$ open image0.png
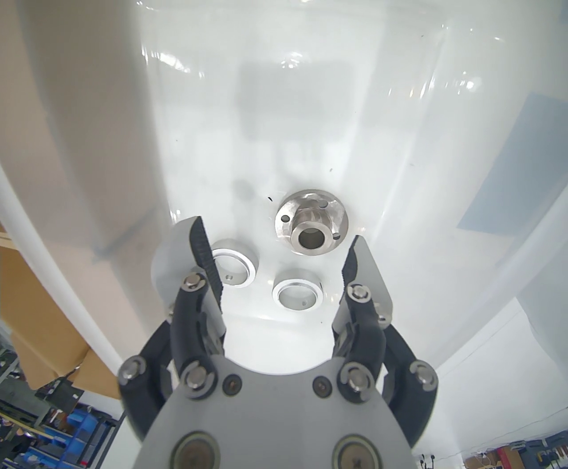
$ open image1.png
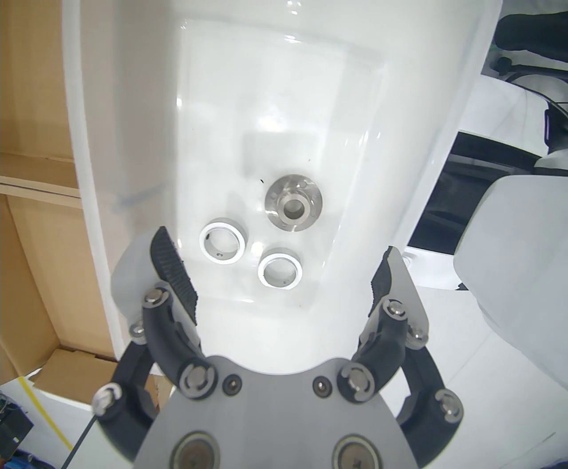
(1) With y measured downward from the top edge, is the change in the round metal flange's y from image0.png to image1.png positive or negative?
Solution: Negative.
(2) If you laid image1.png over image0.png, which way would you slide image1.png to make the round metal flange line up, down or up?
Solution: Down.
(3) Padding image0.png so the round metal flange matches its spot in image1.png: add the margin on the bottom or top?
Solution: Bottom.
